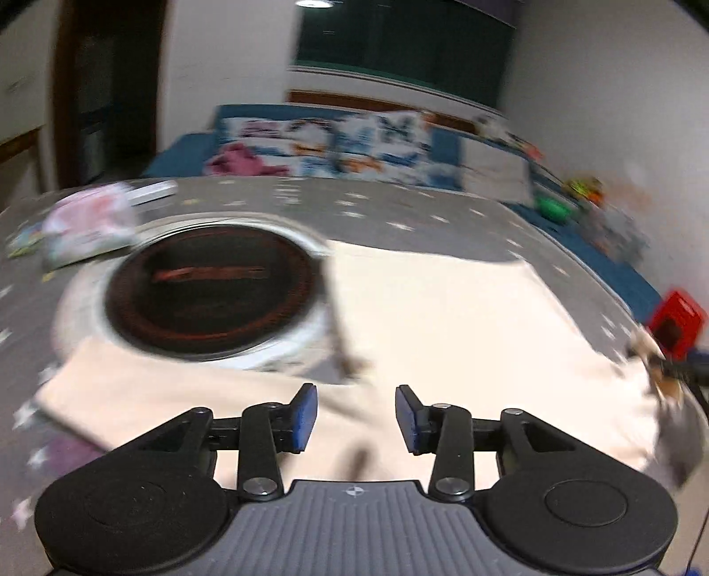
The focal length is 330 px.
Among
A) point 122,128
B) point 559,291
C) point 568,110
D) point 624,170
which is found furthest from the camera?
point 122,128

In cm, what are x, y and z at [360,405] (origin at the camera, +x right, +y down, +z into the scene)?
(0.3, 6.0, 20.5)

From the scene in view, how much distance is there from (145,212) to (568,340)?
1.938ft

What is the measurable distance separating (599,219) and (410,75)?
1.937 metres

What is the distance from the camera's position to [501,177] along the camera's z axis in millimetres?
2005

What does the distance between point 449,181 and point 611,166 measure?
1.237 meters

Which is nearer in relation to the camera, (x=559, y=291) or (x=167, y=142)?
(x=559, y=291)

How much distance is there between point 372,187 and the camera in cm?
60.8

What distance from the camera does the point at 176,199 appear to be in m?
0.453

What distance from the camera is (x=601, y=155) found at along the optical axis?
1.678 metres

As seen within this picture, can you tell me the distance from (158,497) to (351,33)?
2956 mm

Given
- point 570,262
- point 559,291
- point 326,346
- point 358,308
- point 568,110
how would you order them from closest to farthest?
point 326,346, point 358,308, point 559,291, point 570,262, point 568,110

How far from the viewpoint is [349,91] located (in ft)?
6.730

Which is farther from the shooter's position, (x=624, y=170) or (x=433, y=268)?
(x=624, y=170)

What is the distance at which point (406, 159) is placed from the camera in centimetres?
182.0

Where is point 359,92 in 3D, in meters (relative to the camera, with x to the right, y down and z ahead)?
(0.021, -1.643, 2.077)

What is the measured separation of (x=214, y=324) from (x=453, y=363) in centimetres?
20.2

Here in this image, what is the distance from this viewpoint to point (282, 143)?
61.90 inches

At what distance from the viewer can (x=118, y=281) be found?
284mm

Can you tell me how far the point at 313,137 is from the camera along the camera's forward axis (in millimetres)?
1637

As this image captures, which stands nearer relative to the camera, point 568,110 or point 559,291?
point 559,291

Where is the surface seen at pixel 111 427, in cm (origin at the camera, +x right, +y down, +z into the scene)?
(-15.7, 7.4, 15.9)

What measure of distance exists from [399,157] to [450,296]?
1.733 metres
